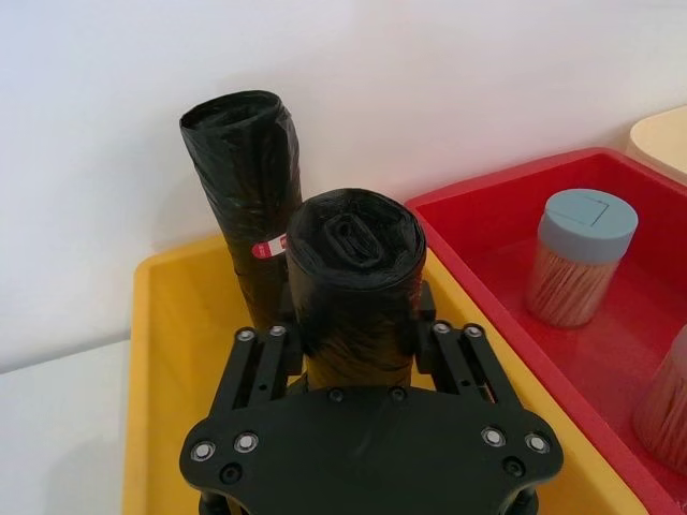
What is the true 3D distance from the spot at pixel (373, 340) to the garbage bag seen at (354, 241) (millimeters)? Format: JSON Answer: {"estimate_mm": 34}
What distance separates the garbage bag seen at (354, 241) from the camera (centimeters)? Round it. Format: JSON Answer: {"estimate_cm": 14}
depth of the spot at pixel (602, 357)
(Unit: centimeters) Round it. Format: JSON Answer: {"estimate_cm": 28}
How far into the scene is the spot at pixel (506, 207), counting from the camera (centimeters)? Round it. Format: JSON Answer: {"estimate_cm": 34}
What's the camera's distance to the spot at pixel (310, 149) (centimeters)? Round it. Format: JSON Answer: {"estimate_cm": 29}
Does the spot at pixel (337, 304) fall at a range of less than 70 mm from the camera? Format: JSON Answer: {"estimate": false}
